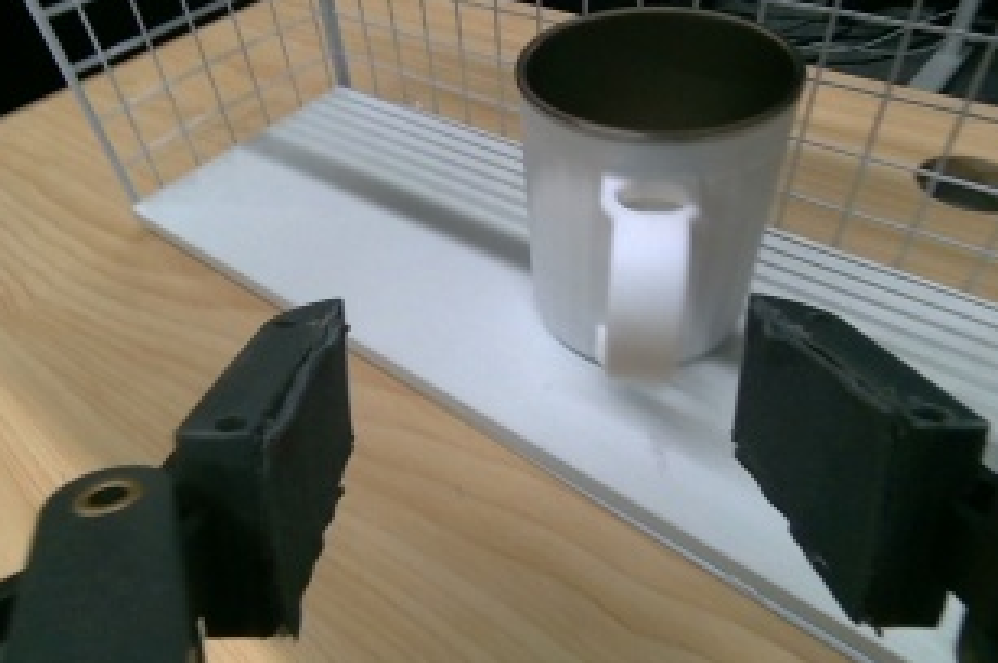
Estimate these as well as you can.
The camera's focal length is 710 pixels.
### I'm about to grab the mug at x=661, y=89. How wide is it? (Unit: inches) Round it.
3 inches

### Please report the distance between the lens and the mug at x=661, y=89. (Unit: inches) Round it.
10 inches

